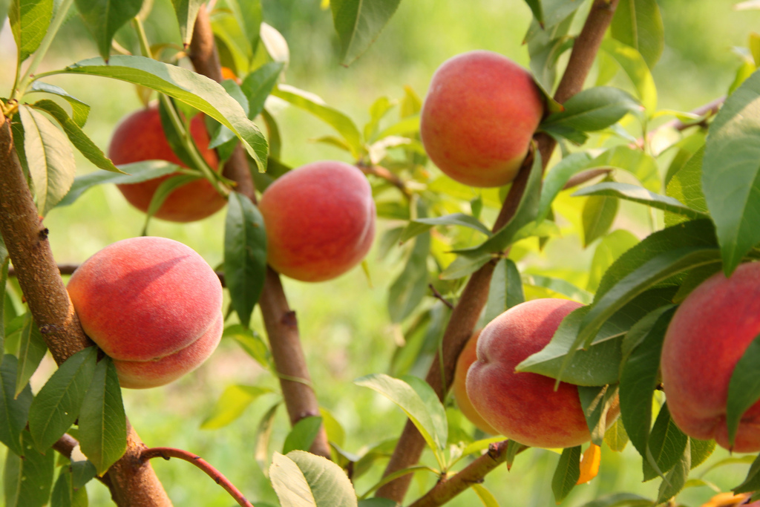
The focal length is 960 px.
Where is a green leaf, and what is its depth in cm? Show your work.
Location: (183, 93)
Edge pixels: (82, 61), (265, 139)
Size in pixels = sqrt((265 - 82)^2 + (139 - 61)^2) = 199 px
Real size ≈ 9.1 cm
Depth = focal length * real size / size in pixels = 960 * 9.1 / 199 = 43.9 cm
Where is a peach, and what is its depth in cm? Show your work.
Location: (149, 308)
Edge pixels: (93, 256), (203, 359)
Size in pixels = sqrt((203 - 93)^2 + (359 - 256)^2) = 151 px
Real size ≈ 7.4 cm
Depth = focal length * real size / size in pixels = 960 * 7.4 / 151 = 47.0 cm
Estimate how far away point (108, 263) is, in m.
0.463
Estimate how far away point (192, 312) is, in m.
0.469
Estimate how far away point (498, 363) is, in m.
0.450
